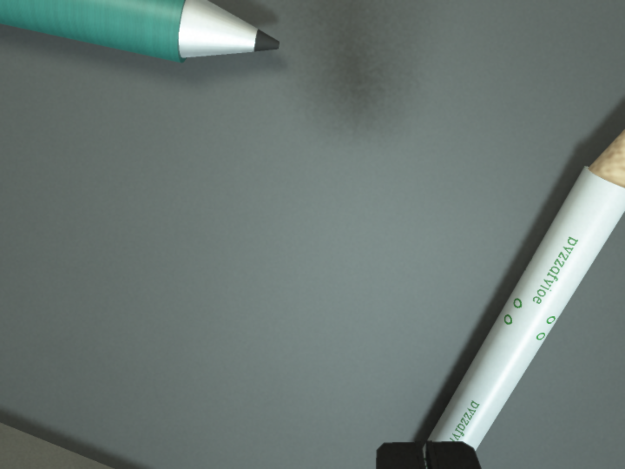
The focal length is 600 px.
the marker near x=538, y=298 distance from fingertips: 70mm
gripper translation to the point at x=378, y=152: Left: 2mm, up: 27mm and forward: 73mm
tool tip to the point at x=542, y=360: 91mm
